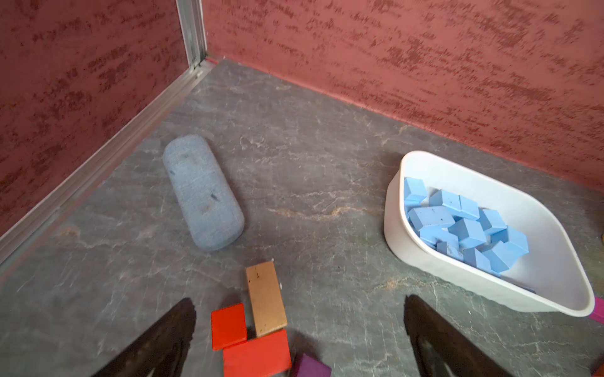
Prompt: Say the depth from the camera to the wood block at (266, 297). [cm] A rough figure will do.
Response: 21 centimeters

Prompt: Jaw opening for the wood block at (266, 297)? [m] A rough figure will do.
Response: 0.03 meters

